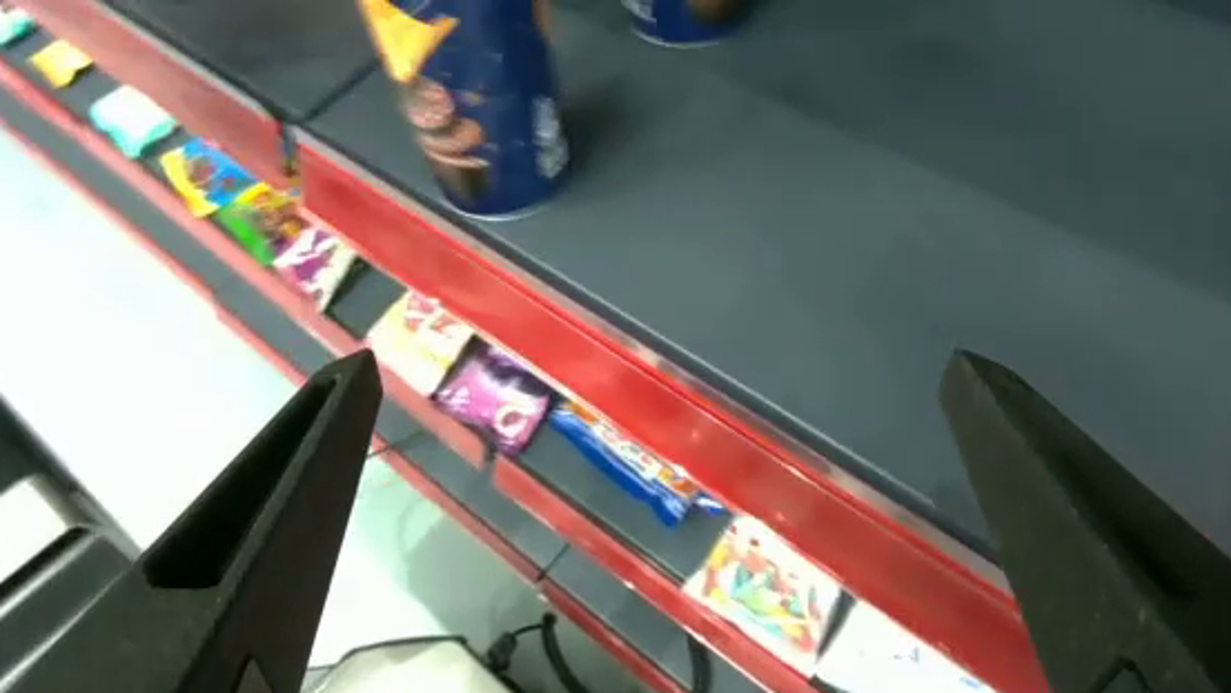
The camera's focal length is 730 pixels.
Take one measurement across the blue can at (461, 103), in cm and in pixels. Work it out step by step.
Physical size ≈ 5.7 cm
Edge pixels: (407, 112), (556, 90)
Apparent size = √((556 - 407)² + (112 - 90)²) = 151 px
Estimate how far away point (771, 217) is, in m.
0.31
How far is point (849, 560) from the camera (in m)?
0.27
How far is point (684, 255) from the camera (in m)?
0.30
